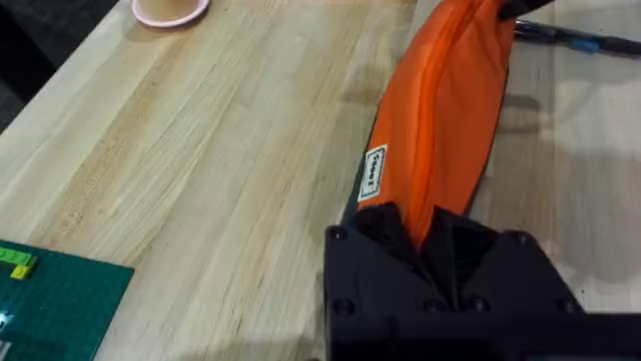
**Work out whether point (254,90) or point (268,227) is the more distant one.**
point (254,90)

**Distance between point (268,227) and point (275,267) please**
1.2 inches

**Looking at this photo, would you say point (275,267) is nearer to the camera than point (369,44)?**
yes

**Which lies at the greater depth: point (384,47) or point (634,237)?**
point (384,47)

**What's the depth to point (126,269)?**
10.0 inches

